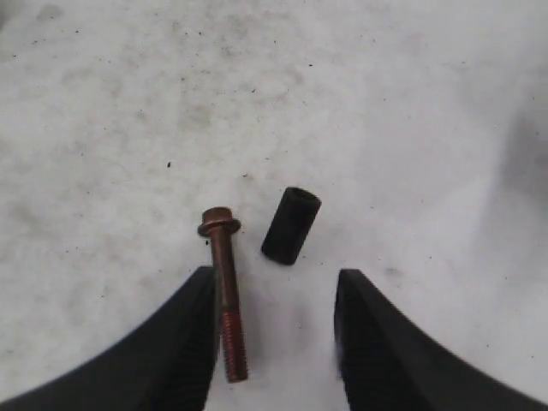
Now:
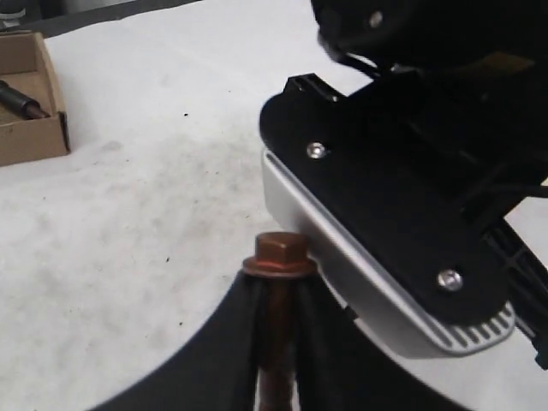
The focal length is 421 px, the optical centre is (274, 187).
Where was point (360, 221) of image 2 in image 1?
moved
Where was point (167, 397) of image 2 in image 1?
on the gripper
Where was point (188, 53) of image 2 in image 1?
out of view
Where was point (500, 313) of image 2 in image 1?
moved
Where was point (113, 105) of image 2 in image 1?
out of view
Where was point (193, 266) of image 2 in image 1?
[203, 166]
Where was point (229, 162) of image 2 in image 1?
[210, 15]
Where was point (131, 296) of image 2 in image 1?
[138, 217]
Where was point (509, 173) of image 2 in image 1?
moved
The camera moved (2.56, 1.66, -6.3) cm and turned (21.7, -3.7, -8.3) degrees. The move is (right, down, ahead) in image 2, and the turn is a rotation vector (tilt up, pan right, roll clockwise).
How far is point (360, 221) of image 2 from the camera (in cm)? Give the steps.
Same point in image 1: it moved, so can't triangulate
Estimated depth: about 9.8 cm
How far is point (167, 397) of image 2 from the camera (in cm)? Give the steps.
Same point in image 1: it moves with the camera, so can't triangulate
Estimated depth: about 6.0 cm
